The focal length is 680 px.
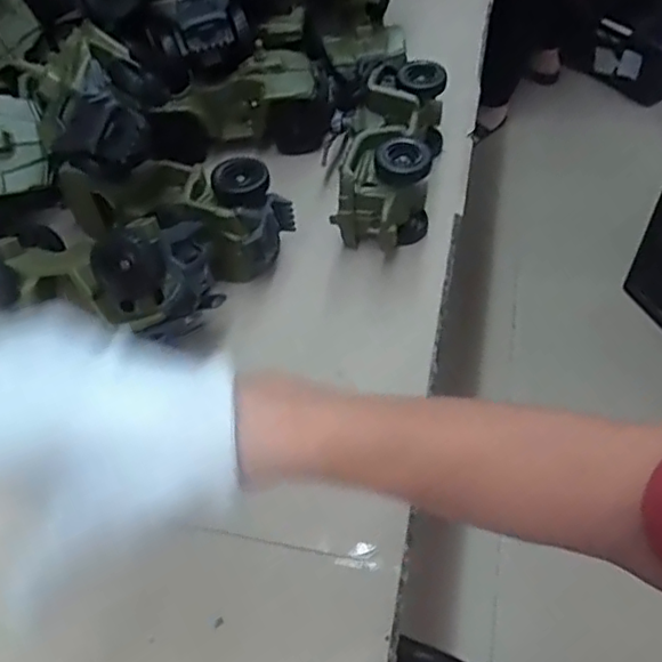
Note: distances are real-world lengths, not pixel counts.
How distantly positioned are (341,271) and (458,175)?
0.498ft

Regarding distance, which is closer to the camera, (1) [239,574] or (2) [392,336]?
(1) [239,574]

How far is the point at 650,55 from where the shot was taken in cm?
171.1

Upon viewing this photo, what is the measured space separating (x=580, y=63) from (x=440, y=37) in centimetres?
125.2

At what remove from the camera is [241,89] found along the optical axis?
622mm

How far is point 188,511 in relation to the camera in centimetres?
26.3

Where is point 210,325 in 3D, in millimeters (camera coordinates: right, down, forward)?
(-92, -4, 521)

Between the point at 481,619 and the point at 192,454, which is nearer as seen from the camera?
the point at 192,454

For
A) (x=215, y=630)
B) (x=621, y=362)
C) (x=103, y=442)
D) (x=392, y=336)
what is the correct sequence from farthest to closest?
(x=621, y=362) > (x=392, y=336) > (x=215, y=630) > (x=103, y=442)

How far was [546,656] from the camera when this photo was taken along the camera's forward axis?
1.044 meters

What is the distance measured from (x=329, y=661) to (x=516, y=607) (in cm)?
79.0

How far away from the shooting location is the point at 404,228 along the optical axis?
0.572m

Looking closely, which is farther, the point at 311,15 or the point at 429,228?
the point at 311,15

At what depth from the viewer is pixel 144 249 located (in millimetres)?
437

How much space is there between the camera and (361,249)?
57.0 centimetres

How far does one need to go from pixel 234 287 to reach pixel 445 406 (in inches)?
10.57

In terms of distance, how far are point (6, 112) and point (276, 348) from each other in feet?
0.922

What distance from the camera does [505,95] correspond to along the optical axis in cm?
173.1

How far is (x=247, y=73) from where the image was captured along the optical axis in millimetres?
615

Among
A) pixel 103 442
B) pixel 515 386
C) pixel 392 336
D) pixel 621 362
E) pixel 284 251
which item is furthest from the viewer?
pixel 621 362

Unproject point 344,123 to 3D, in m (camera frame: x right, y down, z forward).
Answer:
(0.012, -0.184, 0.604)

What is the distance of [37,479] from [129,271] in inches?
8.32

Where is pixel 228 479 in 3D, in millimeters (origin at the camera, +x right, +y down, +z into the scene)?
(-39, 57, 263)
